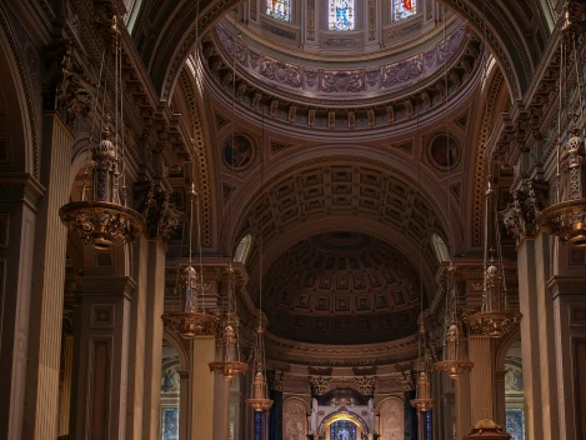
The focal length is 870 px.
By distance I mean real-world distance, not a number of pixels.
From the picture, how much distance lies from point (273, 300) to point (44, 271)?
22.7m

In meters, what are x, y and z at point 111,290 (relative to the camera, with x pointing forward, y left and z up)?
(13.77, 2.82, -1.11)

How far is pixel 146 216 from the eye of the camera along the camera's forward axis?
49.4 ft

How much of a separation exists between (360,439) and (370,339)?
4076 millimetres

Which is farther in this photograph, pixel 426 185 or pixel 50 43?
pixel 426 185

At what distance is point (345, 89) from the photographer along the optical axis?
25.5 m

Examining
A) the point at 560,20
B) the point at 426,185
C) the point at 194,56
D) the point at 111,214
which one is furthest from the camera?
the point at 426,185

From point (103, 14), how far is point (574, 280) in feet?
25.8

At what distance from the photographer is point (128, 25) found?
14.2m

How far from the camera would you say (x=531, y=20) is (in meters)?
14.8

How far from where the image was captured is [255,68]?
24457 millimetres

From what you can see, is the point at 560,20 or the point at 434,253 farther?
the point at 434,253

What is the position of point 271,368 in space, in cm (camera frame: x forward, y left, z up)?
(3198, 78, -544)

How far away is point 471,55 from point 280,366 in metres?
15.2

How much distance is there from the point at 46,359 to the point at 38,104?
2933 mm

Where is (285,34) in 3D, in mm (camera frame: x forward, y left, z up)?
(25661, 206, 5393)

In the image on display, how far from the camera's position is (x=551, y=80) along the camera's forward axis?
530 inches

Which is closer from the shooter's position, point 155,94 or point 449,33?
point 155,94

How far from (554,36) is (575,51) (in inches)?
136

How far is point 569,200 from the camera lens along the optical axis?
26.8 feet

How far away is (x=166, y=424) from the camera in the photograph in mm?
29611

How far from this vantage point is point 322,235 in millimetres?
31880

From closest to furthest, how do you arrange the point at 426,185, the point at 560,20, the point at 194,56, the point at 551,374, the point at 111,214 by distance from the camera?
the point at 111,214 < the point at 560,20 < the point at 551,374 < the point at 194,56 < the point at 426,185
